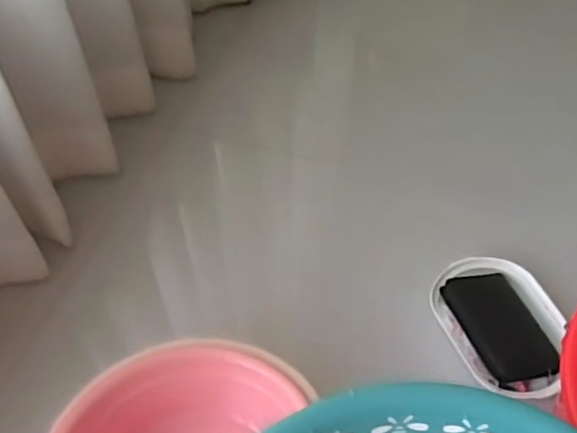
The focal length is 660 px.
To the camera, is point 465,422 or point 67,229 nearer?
point 465,422

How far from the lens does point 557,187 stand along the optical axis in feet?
6.669

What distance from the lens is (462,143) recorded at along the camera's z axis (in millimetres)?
2232

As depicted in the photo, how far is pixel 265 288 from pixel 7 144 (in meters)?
1.314

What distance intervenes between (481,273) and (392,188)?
1383 mm

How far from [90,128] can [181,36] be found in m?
0.302

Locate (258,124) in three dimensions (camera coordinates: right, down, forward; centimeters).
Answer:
(-7.2, -24.2, 181.4)

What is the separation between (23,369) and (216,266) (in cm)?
87.1

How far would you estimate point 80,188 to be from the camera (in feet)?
3.879

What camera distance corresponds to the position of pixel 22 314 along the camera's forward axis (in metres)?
1.006

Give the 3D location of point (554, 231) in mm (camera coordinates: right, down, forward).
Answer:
(856, 46, 2030)

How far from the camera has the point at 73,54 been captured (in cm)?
104.2

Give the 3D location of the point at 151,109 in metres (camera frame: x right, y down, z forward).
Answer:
(-0.253, -0.200, 1.310)

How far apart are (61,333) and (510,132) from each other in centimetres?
159.7

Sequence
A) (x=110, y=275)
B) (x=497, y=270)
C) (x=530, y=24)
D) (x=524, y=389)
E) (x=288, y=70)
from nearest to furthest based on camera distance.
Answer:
(x=524, y=389)
(x=497, y=270)
(x=110, y=275)
(x=288, y=70)
(x=530, y=24)

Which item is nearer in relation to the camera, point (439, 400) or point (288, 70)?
point (439, 400)

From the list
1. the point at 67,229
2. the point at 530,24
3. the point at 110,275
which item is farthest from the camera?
the point at 530,24

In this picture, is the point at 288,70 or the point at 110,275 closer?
the point at 110,275

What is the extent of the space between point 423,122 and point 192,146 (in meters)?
1.034

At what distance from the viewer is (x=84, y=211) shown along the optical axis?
3.867 feet

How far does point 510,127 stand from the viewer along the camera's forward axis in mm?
2134

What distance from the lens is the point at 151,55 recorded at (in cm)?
126.4

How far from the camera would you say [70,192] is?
117.2cm
